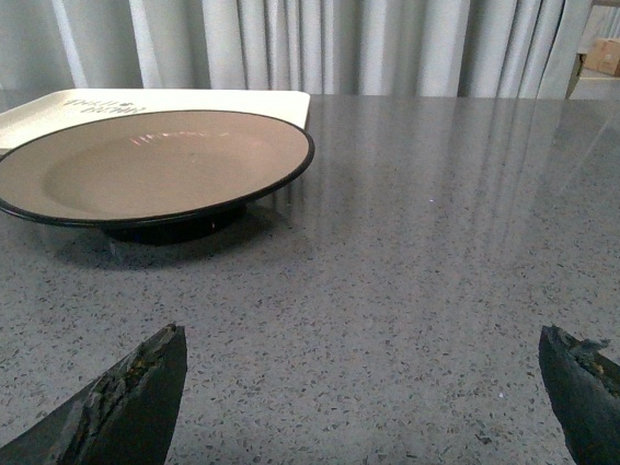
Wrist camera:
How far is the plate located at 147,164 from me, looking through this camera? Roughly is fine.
15 in
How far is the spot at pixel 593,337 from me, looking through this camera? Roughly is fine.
9 in
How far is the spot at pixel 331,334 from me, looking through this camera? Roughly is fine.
9 in
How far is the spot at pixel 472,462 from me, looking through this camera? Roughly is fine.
6 in
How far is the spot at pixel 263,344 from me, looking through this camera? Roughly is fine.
9 in
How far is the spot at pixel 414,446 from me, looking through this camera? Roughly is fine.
7 in
